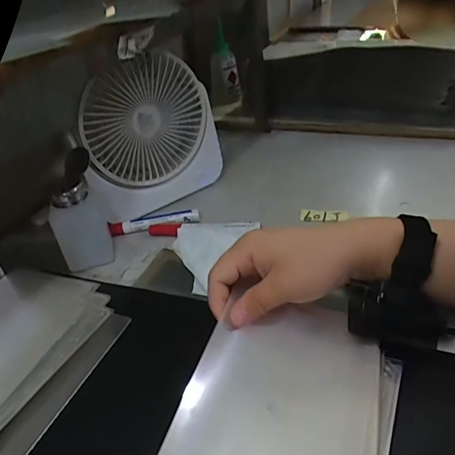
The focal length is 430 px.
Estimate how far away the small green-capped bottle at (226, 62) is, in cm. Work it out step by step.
Edge pixels: (218, 18), (232, 111)
Physical span ~ 18.5 cm
Span in pixels = sqrt((232 - 218)**2 + (111 - 18)**2) = 94 px
Depth = focal length * physical span / span in pixels = 430 * 18.5 / 94 = 84.6 cm
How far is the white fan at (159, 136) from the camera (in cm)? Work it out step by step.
Edge pixels: (120, 62), (167, 204)
Physical span ~ 18.9 cm
Span in pixels = sqrt((167 - 120)**2 + (204 - 62)**2) = 150 px
Depth = focal length * physical span / span in pixels = 430 * 18.9 / 150 = 54.2 cm
